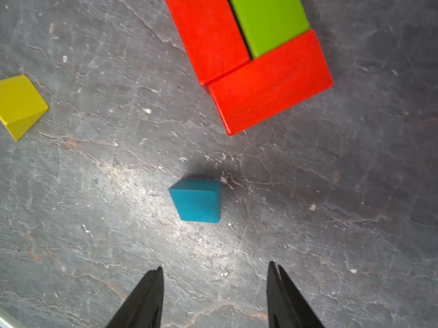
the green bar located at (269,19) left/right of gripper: right
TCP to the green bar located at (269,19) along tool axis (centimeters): 6.5
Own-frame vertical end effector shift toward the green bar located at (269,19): up
